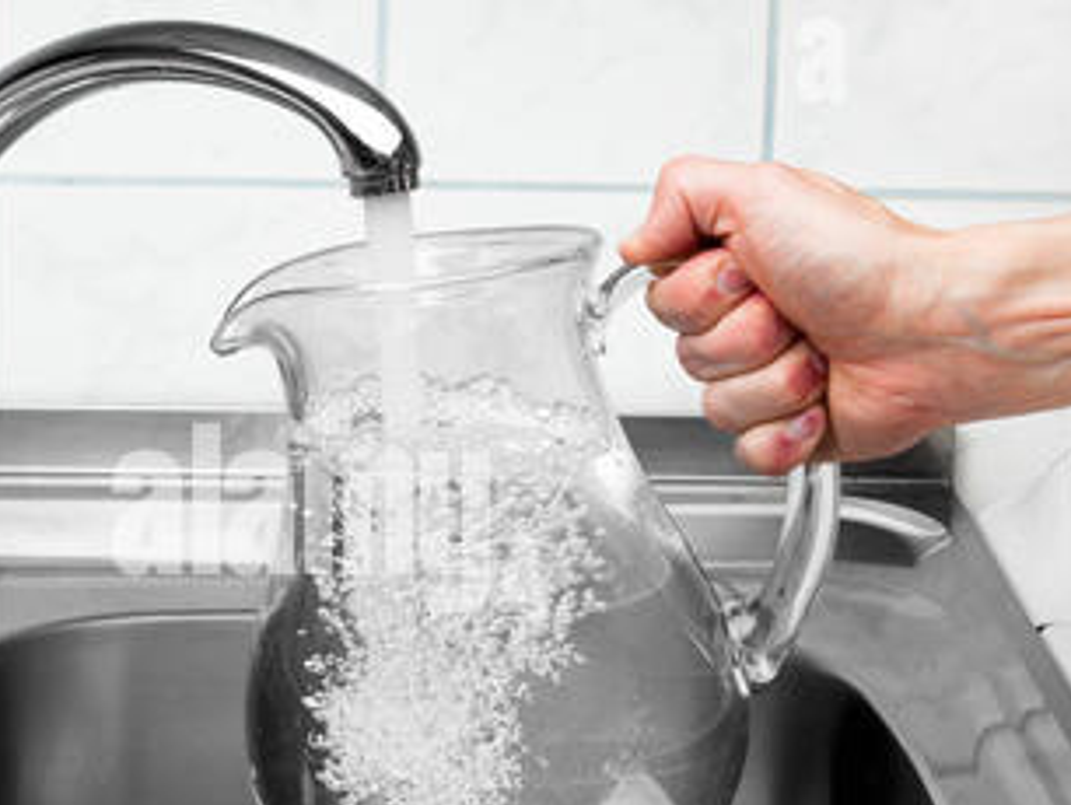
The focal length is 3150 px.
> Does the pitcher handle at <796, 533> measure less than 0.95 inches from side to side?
Nope
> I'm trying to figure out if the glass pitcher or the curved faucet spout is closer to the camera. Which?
The glass pitcher is closer.
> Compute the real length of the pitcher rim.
Roughly 4.4 inches.
